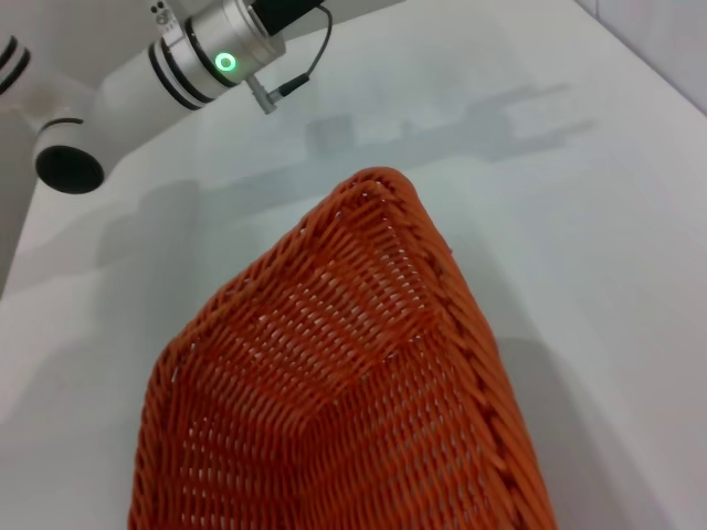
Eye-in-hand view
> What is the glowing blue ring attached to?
The glowing ring is green, not blue, and it is on the robot arm.
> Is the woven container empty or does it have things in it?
The part of it that can be seen is empty.
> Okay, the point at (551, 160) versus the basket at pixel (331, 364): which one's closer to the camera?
basket at pixel (331, 364)
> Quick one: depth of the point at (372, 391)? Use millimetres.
482
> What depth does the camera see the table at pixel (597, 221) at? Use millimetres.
531
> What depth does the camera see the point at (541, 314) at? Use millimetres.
484
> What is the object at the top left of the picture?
A robot arm
